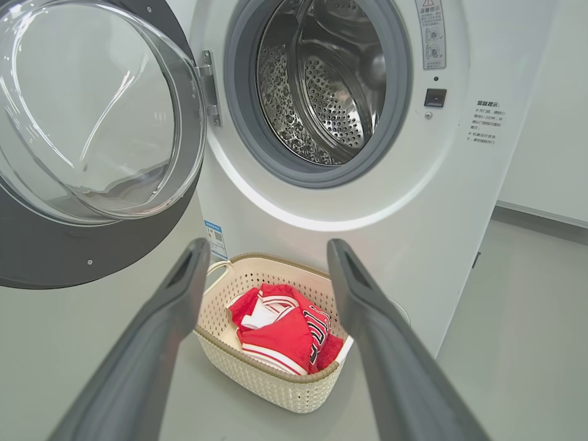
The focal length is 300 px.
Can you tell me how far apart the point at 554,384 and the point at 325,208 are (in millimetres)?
509

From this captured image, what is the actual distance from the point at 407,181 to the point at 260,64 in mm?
339

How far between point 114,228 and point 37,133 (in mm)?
158

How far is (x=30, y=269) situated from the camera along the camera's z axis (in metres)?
0.315

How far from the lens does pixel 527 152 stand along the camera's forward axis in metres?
0.870

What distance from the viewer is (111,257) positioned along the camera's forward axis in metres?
0.415

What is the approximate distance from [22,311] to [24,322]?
4.8cm

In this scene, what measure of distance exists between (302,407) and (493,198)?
409 millimetres

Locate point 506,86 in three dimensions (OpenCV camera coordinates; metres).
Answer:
(0.222, -0.141, 0.348)

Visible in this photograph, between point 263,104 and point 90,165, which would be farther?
point 263,104

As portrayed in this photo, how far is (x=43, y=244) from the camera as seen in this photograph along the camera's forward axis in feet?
1.073

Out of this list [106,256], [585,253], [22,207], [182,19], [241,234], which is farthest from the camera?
[585,253]

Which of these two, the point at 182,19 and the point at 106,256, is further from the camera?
the point at 182,19

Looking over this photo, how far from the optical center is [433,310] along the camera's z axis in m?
0.515

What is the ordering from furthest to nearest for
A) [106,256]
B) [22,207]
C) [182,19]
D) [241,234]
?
[241,234] → [182,19] → [106,256] → [22,207]

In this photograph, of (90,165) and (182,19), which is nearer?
(90,165)

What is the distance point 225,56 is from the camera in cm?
53.4

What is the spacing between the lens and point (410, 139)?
43.6 cm

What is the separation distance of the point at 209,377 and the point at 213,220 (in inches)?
14.32

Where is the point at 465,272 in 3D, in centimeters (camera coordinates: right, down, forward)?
(24.5, 7.6, 45.9)

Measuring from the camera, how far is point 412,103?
1.370 ft

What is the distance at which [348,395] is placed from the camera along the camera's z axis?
0.523 m

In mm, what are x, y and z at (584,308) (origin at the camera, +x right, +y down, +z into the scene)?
(639, 194, 699)
